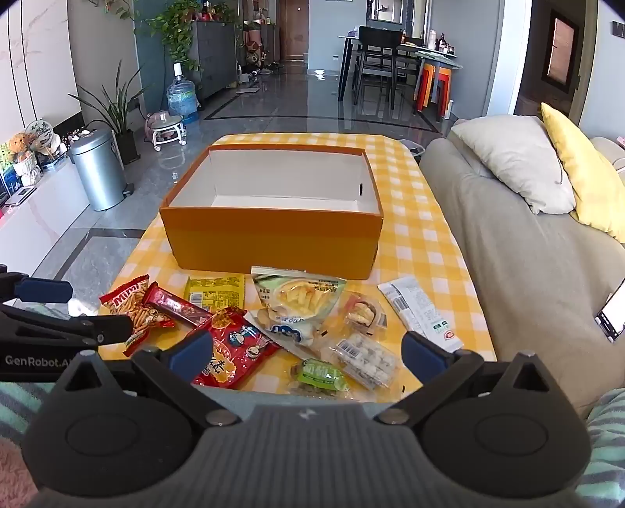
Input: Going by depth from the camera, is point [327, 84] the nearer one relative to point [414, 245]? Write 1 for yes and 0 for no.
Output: 0
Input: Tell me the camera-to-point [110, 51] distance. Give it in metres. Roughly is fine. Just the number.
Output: 1.32
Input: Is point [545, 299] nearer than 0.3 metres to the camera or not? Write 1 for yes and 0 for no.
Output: 0
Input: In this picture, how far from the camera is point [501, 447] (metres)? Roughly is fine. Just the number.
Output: 0.04
